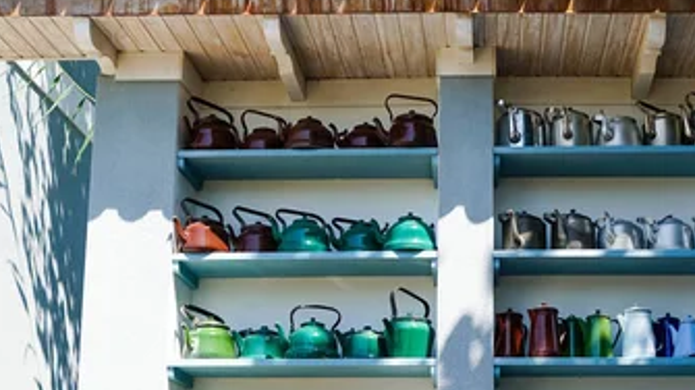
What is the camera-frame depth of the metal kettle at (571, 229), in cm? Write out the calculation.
Opposite edges: (549, 229), (597, 229)
True size across the line of sight ~ 19.8 cm
Size in pixels = 597 - 549 = 48 px
Focal length ~ 1030 px
Distance from the camera = focal length * true size / size in pixels = 1030 * 19.8 / 48 = 424.9 cm
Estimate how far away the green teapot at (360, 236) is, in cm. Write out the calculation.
Opposite edges: (335, 234), (382, 235)
True size across the line of sight ~ 20.0 cm
Size in pixels = sqrt((382 - 335)**2 + (235 - 234)**2) = 47 px
Distance from the camera = focal length * true size / size in pixels = 1030 * 20.0 / 47 = 438.3 cm
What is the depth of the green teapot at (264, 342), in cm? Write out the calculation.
Opposite edges: (236, 342), (287, 341)
True size across the line of sight ~ 21.1 cm
Size in pixels = sqrt((287 - 236)**2 + (342 - 341)**2) = 51 px
Distance from the camera = focal length * true size / size in pixels = 1030 * 21.1 / 51 = 426.1 cm
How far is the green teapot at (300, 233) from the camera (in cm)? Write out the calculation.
Opposite edges: (278, 230), (330, 230)
True size across the line of sight ~ 22.1 cm
Size in pixels = 330 - 278 = 52 px
Distance from the camera = focal length * true size / size in pixels = 1030 * 22.1 / 52 = 437.8 cm
